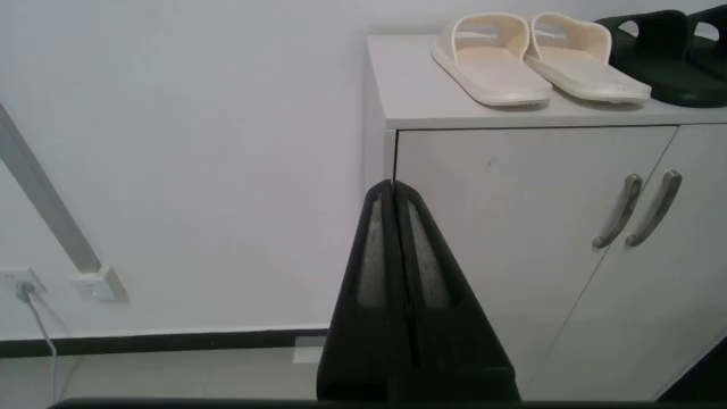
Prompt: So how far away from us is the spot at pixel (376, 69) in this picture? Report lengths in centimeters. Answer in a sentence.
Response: I'd estimate 41.0 cm.

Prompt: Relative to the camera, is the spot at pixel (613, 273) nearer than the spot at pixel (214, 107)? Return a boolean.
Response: true

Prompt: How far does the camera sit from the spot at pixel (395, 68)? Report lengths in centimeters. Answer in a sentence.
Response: It's about 41.6 cm away.

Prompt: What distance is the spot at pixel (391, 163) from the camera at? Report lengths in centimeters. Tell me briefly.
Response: Estimated at 33.5 cm.

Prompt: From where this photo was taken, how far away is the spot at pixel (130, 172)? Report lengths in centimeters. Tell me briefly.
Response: Roughly 66.9 cm.

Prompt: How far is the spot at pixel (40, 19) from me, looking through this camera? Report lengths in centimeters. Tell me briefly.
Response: Around 52.6 cm.

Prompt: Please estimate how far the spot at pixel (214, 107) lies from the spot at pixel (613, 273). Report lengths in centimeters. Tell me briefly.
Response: roughly 64.5 cm

